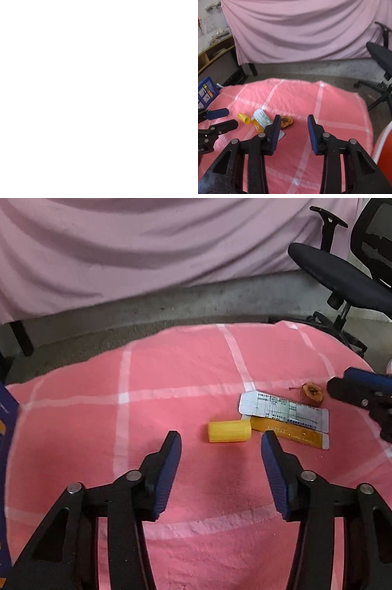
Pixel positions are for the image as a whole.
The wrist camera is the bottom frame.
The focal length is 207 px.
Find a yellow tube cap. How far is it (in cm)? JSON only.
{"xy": [229, 431], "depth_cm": 13.7}
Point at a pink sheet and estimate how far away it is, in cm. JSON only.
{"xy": [151, 231], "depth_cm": 59.2}
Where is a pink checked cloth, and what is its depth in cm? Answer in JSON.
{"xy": [184, 376], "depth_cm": 17.5}
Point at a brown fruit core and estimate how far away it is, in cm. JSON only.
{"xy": [312, 392], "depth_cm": 17.9}
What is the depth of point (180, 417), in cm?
14.9
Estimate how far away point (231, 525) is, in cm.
9.8
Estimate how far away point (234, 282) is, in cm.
95.9
